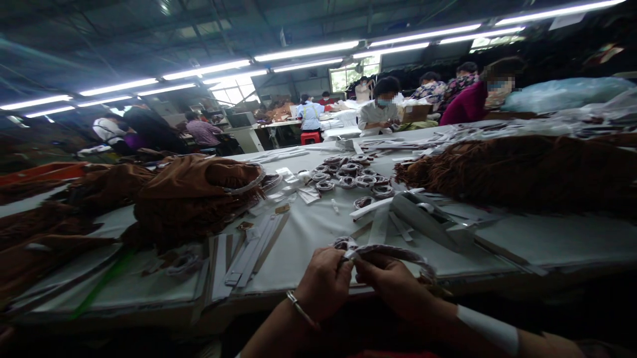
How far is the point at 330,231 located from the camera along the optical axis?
510 millimetres

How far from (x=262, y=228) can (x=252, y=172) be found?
355mm

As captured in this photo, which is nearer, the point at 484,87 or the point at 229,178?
the point at 229,178

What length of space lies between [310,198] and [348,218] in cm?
20.2

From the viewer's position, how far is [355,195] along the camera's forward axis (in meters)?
0.65

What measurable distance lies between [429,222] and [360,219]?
193mm

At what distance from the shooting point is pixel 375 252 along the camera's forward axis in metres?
0.29

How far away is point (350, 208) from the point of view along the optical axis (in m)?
0.59

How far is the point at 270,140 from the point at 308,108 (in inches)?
46.16

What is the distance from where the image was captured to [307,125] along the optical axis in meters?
2.87

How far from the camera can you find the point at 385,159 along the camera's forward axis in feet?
3.11

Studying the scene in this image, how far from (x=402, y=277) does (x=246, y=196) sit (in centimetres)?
62.8

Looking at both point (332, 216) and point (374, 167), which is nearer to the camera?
point (332, 216)

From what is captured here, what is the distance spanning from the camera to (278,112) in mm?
3420

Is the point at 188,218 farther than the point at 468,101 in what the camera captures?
No

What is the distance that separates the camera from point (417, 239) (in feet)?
1.44

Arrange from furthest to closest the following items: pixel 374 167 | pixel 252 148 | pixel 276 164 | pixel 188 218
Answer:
pixel 252 148 > pixel 276 164 > pixel 374 167 > pixel 188 218

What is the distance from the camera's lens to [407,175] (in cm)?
75.6

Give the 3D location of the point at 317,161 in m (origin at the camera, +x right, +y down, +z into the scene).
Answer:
(0.009, -0.169, 1.085)

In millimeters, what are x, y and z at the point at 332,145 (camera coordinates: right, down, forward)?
(141, -375, 1289)

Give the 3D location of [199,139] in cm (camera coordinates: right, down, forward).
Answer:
(-213.4, -97.7, 282.6)

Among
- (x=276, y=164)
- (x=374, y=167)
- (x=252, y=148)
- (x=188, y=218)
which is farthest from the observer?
(x=252, y=148)

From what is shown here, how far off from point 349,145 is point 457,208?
847 millimetres
